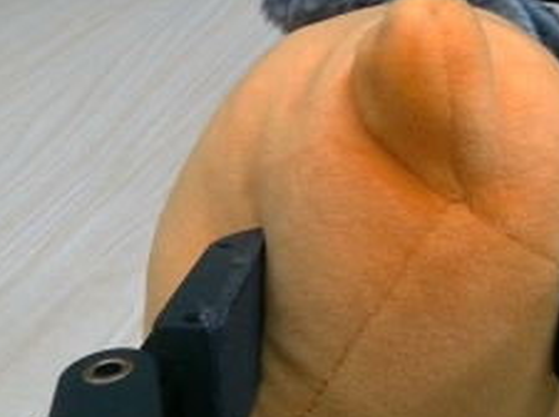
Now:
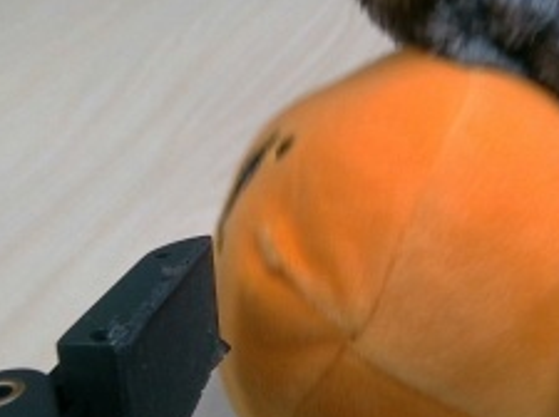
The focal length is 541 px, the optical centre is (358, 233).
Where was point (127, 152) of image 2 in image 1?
[81, 168]
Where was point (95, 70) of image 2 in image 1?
[54, 89]
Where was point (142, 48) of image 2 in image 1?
[103, 65]
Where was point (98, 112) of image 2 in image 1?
[53, 130]
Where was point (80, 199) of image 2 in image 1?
[29, 218]
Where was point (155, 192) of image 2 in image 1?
[106, 207]
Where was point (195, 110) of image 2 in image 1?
[152, 123]
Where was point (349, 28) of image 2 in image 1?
hidden
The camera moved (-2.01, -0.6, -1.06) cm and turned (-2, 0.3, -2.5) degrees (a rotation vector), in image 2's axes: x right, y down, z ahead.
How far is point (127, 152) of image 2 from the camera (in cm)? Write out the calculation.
Same point in image 1: (81, 168)
Lens distortion: small
Corrected for the turn = (81, 168) rotated by (2, -0.3, 2.5) degrees = (79, 136)
Shift in x = 79 - 127 = -48 px
Pixels from centre = 79 - 358 = -279 px
Depth = (focal length · move right - pixels from centre · move ahead) / shift = (541 · (-2.01) - (-279) · (-1.06)) / (-48) = (-1087.41 - 295.74) / (-48) = -1383.15 / (-48) = 28.8 cm
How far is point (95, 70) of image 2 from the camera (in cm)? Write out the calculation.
Same point in image 1: (54, 89)
Lens distortion: small
Corrected for the turn = (54, 89) rotated by (2, -0.3, 2.5) degrees = (54, 55)
Shift in x = 54 - 95 = -41 px
Pixels from centre = 54 - 358 = -304 px
Depth = (focal length · move right - pixels from centre · move ahead) / shift = (541 · (-2.01) - (-304) · (-1.06)) / (-41) = (-1087.41 - 322.24) / (-41) = -1409.65 / (-41) = 34.4 cm
